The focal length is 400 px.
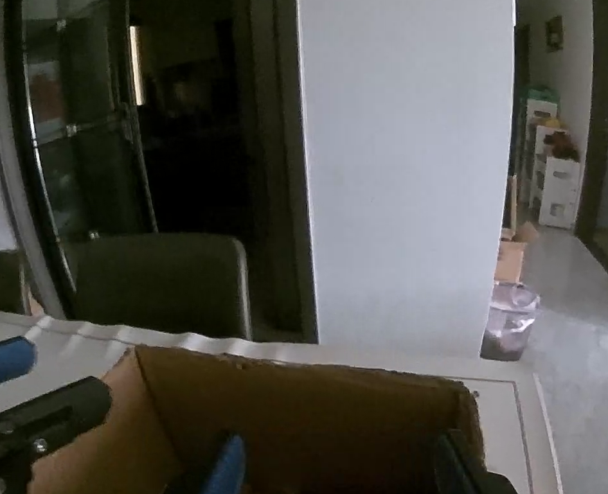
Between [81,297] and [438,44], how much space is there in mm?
1040

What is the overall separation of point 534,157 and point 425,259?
250.9 centimetres

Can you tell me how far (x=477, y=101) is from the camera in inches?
38.68

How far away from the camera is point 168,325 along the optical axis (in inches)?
23.03

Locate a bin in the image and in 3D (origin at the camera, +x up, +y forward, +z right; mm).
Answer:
(511, 318), at (-248, 1343, 786)

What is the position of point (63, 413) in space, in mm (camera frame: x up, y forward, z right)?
(-49, 104, -81)

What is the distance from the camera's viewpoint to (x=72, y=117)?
1.460 m

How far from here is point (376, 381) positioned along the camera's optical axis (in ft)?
0.710

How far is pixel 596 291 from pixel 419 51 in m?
1.832

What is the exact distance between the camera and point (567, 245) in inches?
98.30

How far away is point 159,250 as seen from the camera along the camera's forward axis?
60.5cm

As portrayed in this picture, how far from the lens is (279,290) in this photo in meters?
1.575

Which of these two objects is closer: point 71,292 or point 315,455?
point 315,455

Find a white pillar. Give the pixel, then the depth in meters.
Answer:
(398,113), 1.058 meters

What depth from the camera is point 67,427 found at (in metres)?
0.100

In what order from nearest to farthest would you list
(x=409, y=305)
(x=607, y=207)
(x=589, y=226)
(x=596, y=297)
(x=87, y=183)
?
(x=409, y=305) < (x=87, y=183) < (x=596, y=297) < (x=607, y=207) < (x=589, y=226)

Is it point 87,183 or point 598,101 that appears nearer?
point 87,183

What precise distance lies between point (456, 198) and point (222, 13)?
1036 millimetres

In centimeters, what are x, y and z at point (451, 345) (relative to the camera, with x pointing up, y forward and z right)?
(-33.9, 131.0, 52.5)
